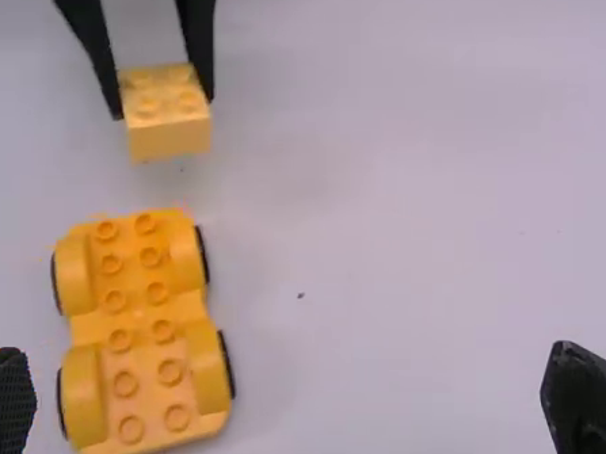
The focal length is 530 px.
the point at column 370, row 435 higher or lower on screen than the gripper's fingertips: Lower.
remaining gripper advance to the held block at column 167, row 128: 0.12m.
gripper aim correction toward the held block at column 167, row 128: 0.04m left / 0.00m up.
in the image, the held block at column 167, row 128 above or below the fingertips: Above.
